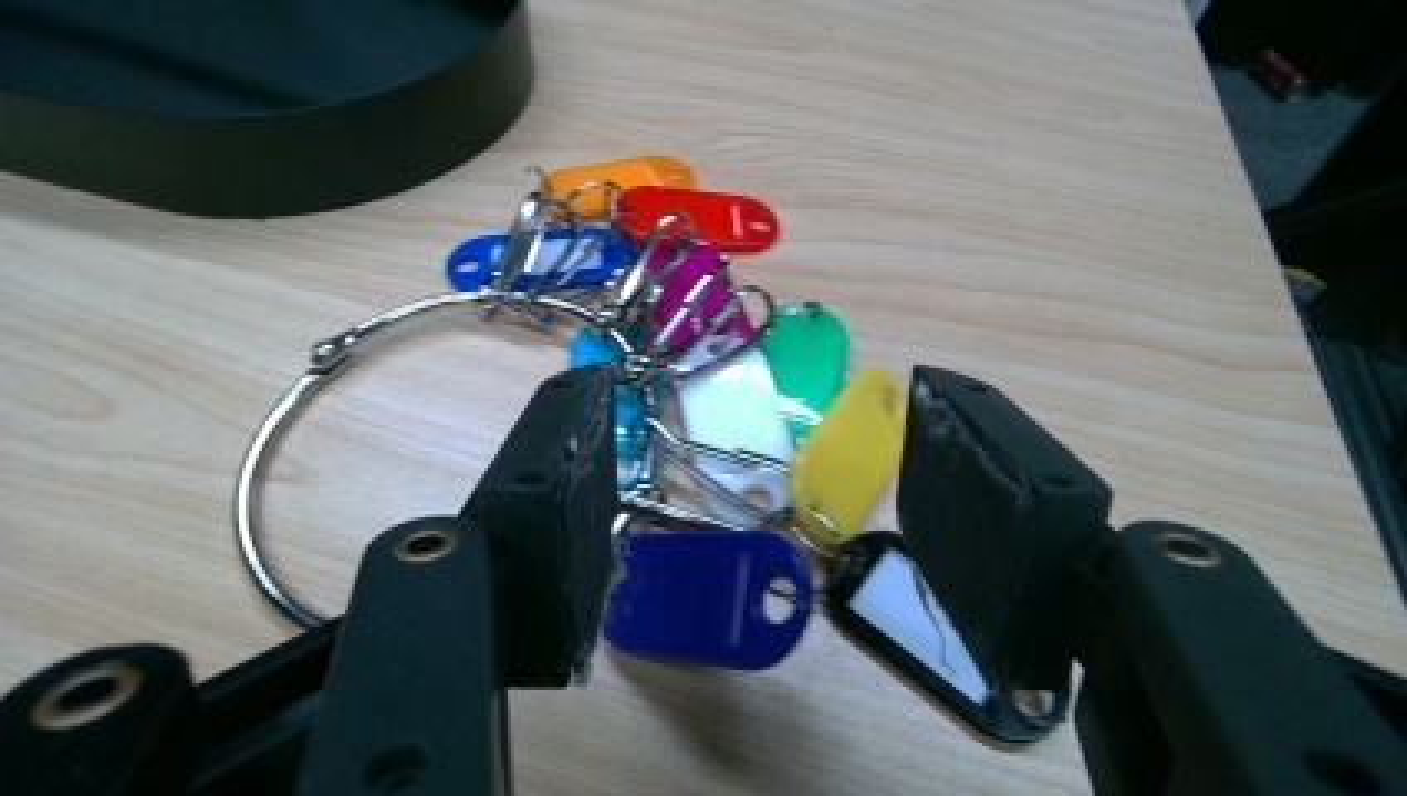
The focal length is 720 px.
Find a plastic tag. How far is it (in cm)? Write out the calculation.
Location: (711, 595)
Endpoints: (708, 535), (708, 664)
Size in the image = 664 - 535 = 129 px
Physical size: about 2.0 cm
Distance from the camera = focal length * physical size / size in the image = 720 * 2.0 / 129 = 11.2 cm
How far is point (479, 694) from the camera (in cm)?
5.1
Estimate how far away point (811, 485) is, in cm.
14.1
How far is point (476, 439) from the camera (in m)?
0.16
